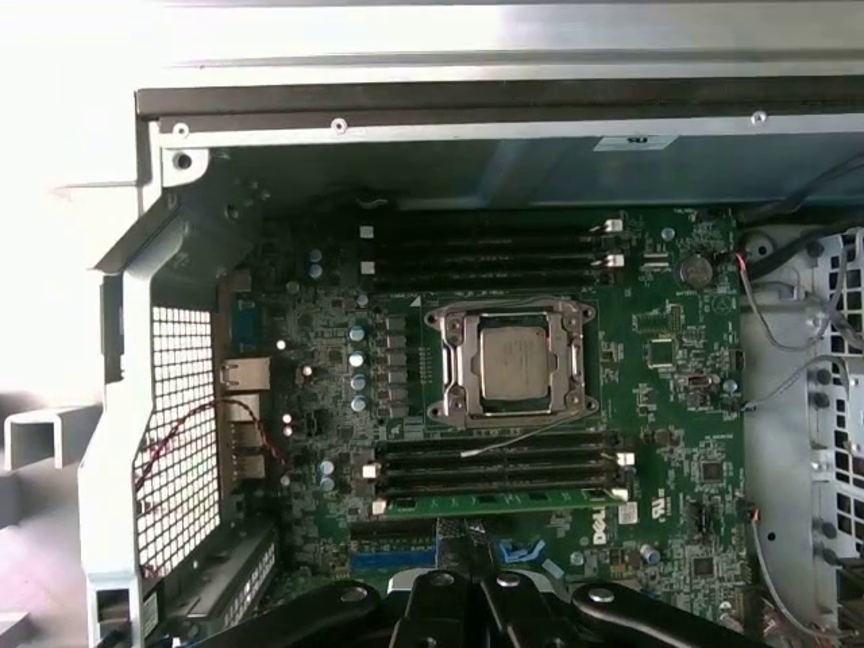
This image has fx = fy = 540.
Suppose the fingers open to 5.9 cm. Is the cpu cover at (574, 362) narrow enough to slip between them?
No
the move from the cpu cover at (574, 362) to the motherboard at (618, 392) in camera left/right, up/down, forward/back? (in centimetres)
Right: 2.9 cm, down: 1.9 cm, forward: 0.7 cm
